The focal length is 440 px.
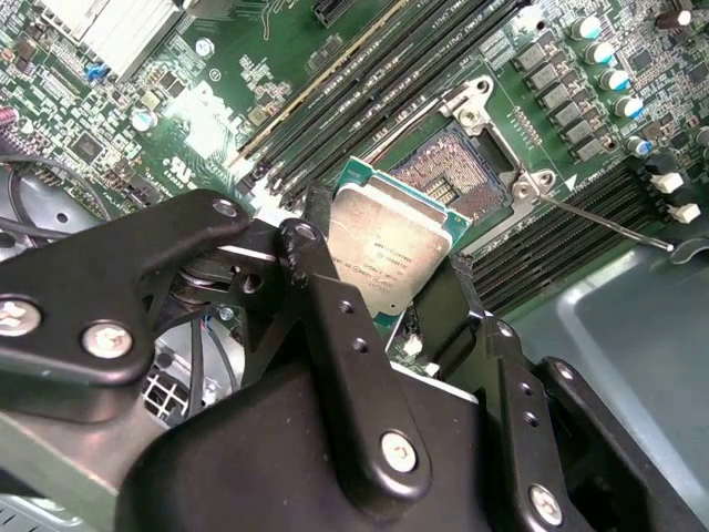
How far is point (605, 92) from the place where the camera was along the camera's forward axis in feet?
0.642

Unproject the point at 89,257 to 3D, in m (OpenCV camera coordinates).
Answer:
(-0.045, -0.001, 0.075)

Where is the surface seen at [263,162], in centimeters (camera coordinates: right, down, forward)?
(-4.3, -4.9, 21.1)

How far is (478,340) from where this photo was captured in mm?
115

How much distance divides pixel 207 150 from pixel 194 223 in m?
0.131

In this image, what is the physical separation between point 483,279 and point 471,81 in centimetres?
10.3

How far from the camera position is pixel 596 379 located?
19.5 cm

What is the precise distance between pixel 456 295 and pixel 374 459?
0.078m

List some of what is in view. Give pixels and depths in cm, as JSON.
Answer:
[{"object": "cpu", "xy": [388, 249], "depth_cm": 14.9}, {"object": "thin locking lever", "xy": [612, 226], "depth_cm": 22.4}, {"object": "dark contact field", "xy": [459, 177], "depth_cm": 21.3}]

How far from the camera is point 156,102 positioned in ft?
0.654

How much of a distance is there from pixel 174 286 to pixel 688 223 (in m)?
0.243

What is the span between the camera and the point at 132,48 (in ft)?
0.608

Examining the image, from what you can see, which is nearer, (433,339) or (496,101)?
(433,339)

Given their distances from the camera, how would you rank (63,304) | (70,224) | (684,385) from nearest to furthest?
(63,304) < (684,385) < (70,224)

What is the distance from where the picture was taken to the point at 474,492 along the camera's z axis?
0.237ft

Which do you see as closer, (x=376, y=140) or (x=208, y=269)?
(x=208, y=269)

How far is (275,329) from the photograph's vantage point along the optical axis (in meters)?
0.104

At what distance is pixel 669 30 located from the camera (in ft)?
0.602
